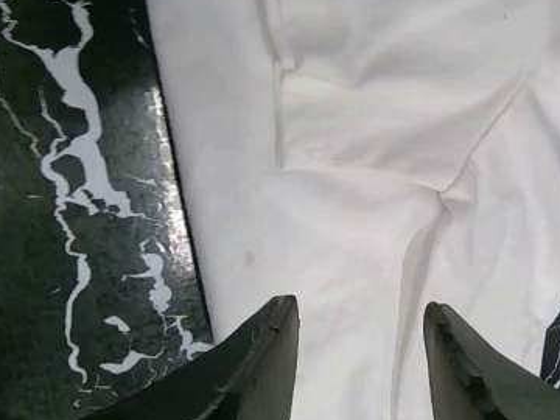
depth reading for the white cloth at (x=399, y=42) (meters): 0.223
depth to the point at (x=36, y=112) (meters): 0.206
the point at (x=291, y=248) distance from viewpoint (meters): 0.251
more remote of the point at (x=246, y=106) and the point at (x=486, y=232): point at (x=486, y=232)
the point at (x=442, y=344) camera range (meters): 0.114
